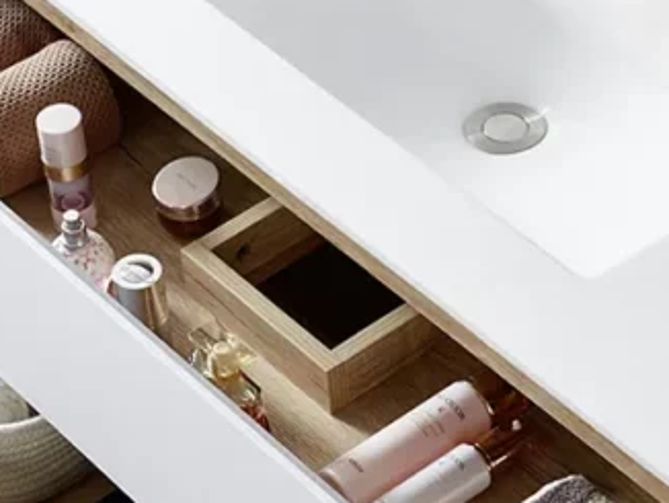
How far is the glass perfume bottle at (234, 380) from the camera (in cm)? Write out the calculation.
Edge pixels: (191, 342), (268, 416)
True span ≈ 7.4 cm
Span in pixels = sqrt((268 - 191)^2 + (416 - 342)^2) = 107 px
Focal length ≈ 2300 px
Distance from the camera = focal length * true span / span in pixels = 2300 * 7.4 / 107 = 159.1 cm
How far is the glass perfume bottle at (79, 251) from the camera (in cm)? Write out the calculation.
Edge pixels: (59, 219), (111, 276)
True span ≈ 5.5 cm
Span in pixels = sqrt((111 - 59)^2 + (276 - 219)^2) = 77 px
Distance from the camera = focal length * true span / span in pixels = 2300 * 5.5 / 77 = 164.3 cm
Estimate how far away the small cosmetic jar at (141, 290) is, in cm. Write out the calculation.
Edge pixels: (148, 254), (159, 337)
True span ≈ 5.8 cm
Span in pixels = sqrt((159 - 148)^2 + (337 - 254)^2) = 84 px
Distance from the camera = focal length * true span / span in pixels = 2300 * 5.8 / 84 = 158.8 cm
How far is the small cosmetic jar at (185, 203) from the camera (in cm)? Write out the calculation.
Edge pixels: (185, 156), (185, 240)
True span ≈ 6.2 cm
Span in pixels = 240 - 156 = 84 px
Distance from the camera = focal length * true span / span in pixels = 2300 * 6.2 / 84 = 169.8 cm
